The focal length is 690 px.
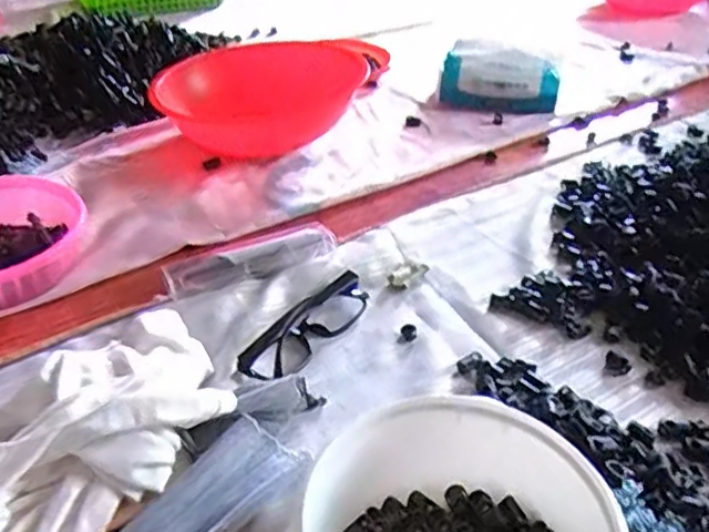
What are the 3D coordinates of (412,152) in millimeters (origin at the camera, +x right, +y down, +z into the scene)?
(71, -138, 836)

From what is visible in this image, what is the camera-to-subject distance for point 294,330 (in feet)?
1.84

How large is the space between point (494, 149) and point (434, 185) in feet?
0.41

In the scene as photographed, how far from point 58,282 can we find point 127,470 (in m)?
0.27

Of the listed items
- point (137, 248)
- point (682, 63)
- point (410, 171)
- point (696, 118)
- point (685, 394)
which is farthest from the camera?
point (682, 63)

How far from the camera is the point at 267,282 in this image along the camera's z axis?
0.61 m

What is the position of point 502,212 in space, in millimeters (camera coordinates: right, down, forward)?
(153, -56, 710)

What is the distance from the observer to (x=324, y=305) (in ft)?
1.90

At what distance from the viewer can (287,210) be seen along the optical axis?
0.72m

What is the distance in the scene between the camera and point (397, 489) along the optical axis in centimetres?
42.7

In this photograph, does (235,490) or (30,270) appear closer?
(235,490)

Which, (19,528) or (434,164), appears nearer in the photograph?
(19,528)

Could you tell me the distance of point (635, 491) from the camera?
41.2cm

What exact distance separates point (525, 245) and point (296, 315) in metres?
0.24

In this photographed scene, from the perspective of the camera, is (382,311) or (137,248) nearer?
(382,311)

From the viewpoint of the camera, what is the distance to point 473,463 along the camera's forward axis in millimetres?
420

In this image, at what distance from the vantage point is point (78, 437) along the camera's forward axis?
0.41 m

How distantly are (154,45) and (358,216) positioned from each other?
560mm

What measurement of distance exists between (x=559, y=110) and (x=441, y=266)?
0.38 meters

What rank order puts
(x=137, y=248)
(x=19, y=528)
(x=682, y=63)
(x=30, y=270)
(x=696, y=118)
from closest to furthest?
1. (x=19, y=528)
2. (x=30, y=270)
3. (x=137, y=248)
4. (x=696, y=118)
5. (x=682, y=63)

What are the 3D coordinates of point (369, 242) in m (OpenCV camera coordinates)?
(0.014, -0.023, 0.658)

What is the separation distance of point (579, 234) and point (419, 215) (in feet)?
0.52

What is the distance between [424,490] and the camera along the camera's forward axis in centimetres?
43.1
